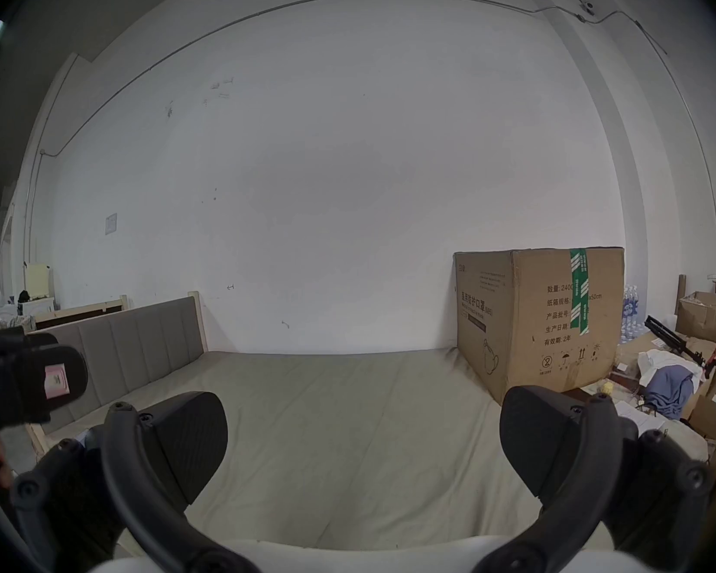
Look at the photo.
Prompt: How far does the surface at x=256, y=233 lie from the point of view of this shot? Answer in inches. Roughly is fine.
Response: The camera is 51 inches from the surface at x=256, y=233.

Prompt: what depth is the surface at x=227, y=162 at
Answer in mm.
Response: Maybe 1260 millimetres.

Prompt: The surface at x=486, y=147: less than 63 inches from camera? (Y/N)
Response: Y

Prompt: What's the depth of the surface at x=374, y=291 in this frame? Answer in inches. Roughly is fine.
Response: 50 inches or so.

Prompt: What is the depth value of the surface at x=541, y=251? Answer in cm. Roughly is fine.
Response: Somewhere near 58 centimetres.

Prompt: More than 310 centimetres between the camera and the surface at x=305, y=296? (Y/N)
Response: N

